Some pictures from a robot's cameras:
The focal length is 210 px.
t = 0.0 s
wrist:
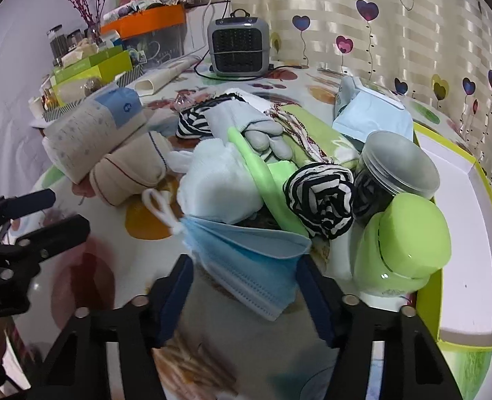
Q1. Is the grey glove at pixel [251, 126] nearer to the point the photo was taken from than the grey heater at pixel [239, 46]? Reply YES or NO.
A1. YES

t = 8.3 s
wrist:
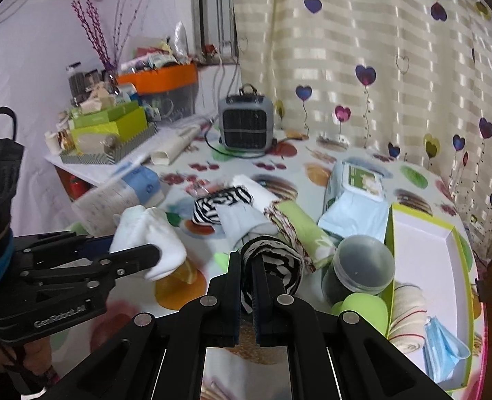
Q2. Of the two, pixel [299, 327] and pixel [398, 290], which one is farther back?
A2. Probably pixel [398, 290].

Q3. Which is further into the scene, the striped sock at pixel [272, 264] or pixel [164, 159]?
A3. Pixel [164, 159], by depth.

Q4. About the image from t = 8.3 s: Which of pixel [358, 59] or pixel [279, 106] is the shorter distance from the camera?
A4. Pixel [358, 59] is in front.

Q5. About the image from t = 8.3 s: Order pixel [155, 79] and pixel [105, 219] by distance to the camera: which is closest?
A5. Looks like pixel [105, 219].

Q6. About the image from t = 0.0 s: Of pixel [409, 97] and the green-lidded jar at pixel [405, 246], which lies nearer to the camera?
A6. Closer: the green-lidded jar at pixel [405, 246]

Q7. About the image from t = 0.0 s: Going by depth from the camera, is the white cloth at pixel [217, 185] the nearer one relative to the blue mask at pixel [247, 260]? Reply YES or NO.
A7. NO

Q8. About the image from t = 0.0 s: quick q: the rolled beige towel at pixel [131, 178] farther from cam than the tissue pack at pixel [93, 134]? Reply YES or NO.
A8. NO

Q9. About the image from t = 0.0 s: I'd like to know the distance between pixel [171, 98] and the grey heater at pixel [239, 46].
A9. Roughly 166 mm.

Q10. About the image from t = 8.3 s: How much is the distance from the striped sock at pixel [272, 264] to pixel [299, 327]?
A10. Estimated: 71 mm.

